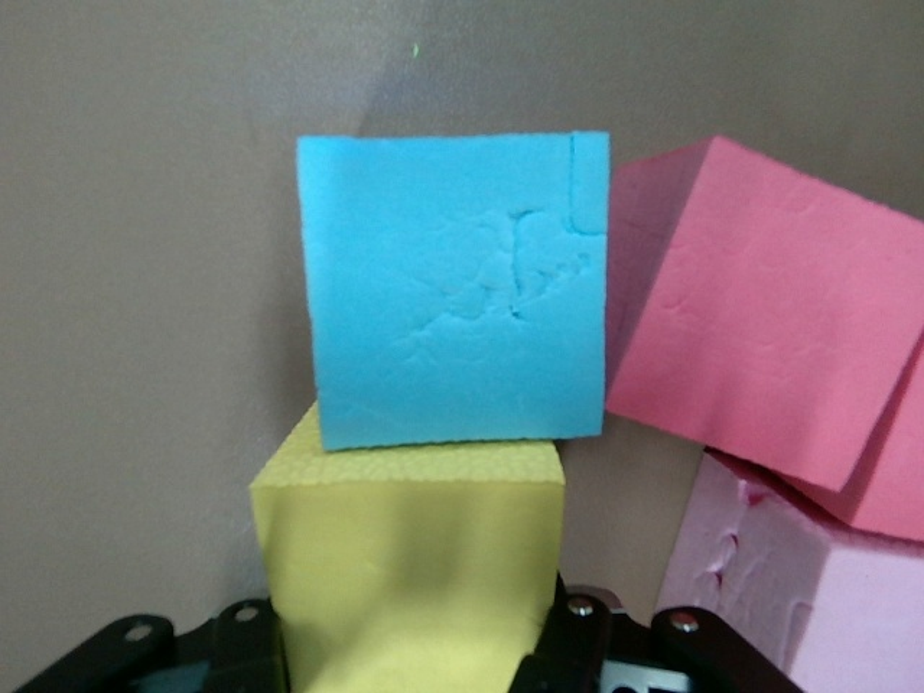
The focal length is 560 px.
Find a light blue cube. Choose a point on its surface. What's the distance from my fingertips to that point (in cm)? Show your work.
Where the fingertips would meet: at (428, 552), depth ≈ 16.4 cm
Light blue cube: at (456, 249), depth ≈ 9.3 cm
Ahead = object depth − fingertip depth = 9.3 − 16.4 = -7.1 cm
Right of the fingertips ≈ 0.9 cm
Down from the fingertips ≈ -7.6 cm
Straight-line distance = √(ahead² + right² + down²) = √((-7.1)² + 0.9² + (-7.6)²) = 10.4 cm
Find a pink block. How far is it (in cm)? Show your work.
Position in the image: (765, 309)
Opposite edges: (700, 441), (797, 173)
Apparent size = √((797 − 700)² + (441 − 173)²) = 285 px
True size ≈ 5.5 cm
Distance from the camera = focal length × true size / apparent size = 560 × 5.5 / 285 = 10.8 cm
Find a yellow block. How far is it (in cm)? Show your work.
Position in the image: (412, 556)
Opposite edges: (262, 549), (558, 549)
Apparent size = 558 − 262 = 296 px
True size ≈ 5.4 cm
Distance from the camera = focal length × true size / apparent size = 560 × 5.4 / 296 = 10.2 cm
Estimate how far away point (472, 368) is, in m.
0.099
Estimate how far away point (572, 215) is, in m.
0.093
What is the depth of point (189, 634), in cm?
11.3
